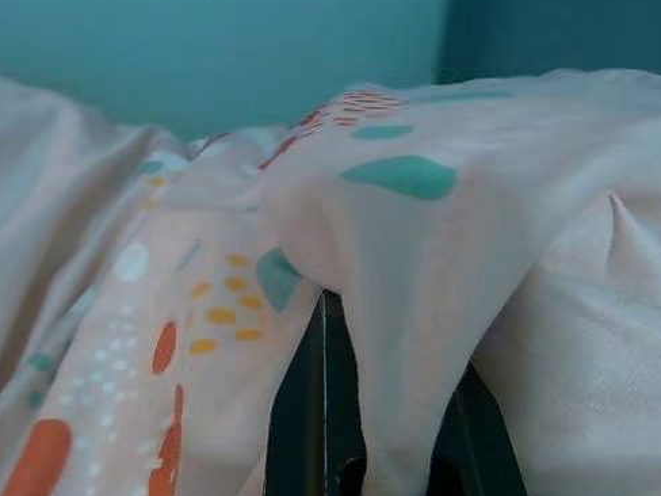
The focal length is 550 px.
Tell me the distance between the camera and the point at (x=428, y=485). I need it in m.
Approximately 0.067 m
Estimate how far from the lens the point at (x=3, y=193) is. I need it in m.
Approximately 0.237 m
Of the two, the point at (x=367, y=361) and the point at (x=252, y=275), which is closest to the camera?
The point at (x=367, y=361)
